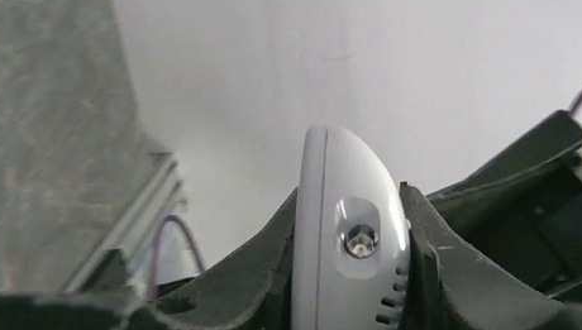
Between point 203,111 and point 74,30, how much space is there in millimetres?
229

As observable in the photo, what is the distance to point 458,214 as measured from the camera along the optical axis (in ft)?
0.764

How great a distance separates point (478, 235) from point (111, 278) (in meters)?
0.403

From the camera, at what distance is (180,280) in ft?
2.523

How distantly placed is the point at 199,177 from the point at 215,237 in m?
0.099

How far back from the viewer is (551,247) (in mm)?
248

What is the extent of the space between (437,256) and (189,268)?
74.5 cm

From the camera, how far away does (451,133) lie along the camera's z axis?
71.3cm

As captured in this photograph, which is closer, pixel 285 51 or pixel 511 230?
pixel 511 230

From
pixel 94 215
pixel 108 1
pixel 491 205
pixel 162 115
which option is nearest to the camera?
pixel 491 205

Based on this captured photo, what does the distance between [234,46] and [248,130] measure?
116 millimetres

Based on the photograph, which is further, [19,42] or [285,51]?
[285,51]

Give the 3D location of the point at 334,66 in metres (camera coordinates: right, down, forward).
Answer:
(0.057, -0.127, 0.692)

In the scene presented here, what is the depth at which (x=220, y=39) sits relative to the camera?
0.692 meters

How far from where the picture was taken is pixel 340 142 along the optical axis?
0.091m

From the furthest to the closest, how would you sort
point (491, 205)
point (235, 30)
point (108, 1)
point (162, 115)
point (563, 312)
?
point (162, 115) → point (235, 30) → point (108, 1) → point (491, 205) → point (563, 312)

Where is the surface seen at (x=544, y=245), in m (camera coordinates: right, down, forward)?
(0.122, 0.039, 0.250)

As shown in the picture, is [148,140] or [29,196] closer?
[29,196]

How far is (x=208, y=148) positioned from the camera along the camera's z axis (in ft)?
2.494

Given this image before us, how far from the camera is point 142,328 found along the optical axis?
40mm

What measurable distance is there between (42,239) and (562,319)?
0.487 metres

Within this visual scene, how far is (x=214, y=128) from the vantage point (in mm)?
746

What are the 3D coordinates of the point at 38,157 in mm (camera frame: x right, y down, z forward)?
(-201, -7, 471)
